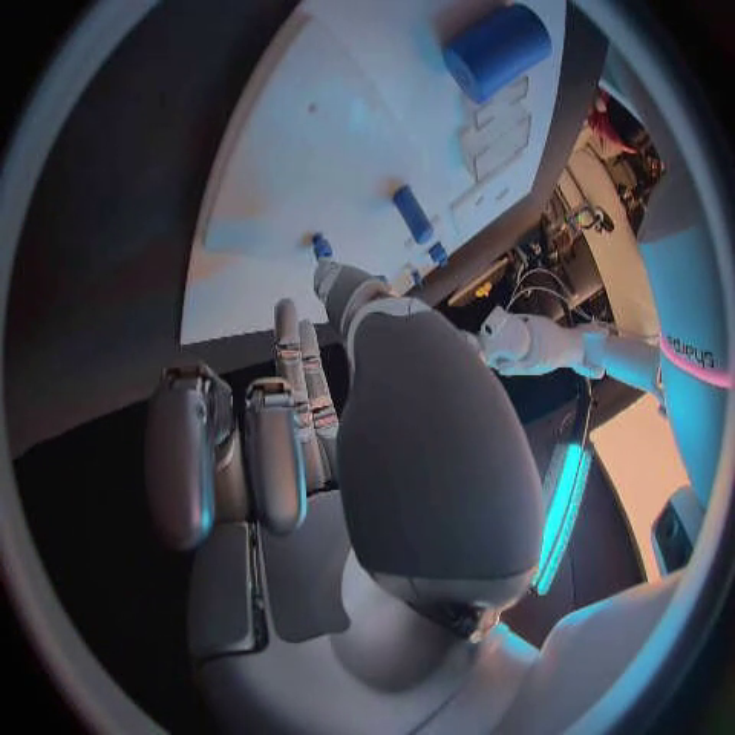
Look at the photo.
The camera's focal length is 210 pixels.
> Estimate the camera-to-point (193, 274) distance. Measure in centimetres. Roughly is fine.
11 centimeters
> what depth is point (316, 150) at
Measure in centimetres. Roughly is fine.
9 centimeters
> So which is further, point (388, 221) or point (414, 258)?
point (414, 258)
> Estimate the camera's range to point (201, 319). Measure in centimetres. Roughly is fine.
15 centimeters
